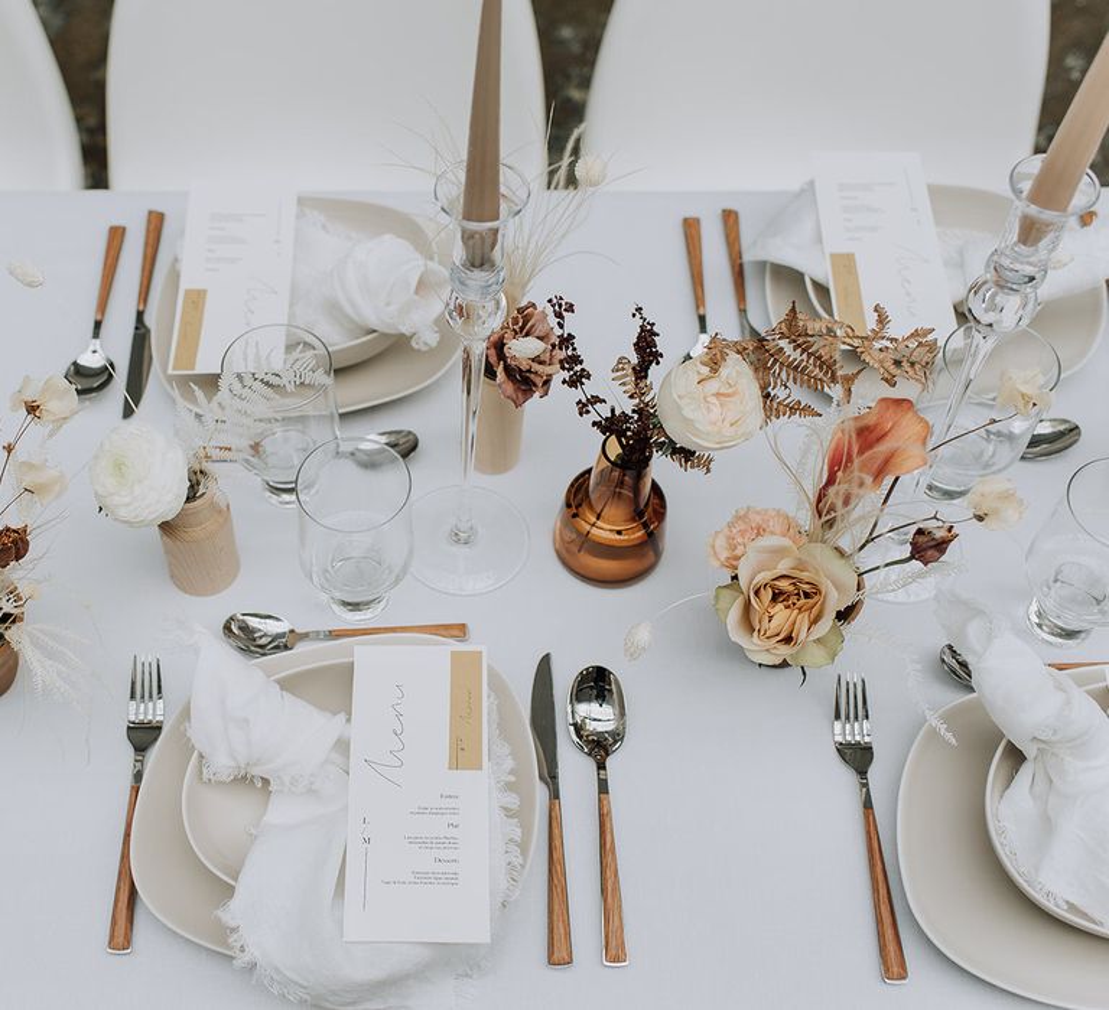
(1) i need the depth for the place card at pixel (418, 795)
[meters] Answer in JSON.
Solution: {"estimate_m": 1.099}
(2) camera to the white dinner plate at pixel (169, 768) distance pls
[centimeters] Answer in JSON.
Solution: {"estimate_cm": 113.3}
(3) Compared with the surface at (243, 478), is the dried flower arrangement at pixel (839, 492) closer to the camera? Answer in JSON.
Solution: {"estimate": true}
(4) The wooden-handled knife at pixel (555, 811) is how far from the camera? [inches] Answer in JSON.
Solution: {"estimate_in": 45.0}
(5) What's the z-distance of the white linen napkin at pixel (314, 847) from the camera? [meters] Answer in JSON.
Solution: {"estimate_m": 1.090}
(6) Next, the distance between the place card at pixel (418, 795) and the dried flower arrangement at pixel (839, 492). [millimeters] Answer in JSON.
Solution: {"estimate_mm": 332}
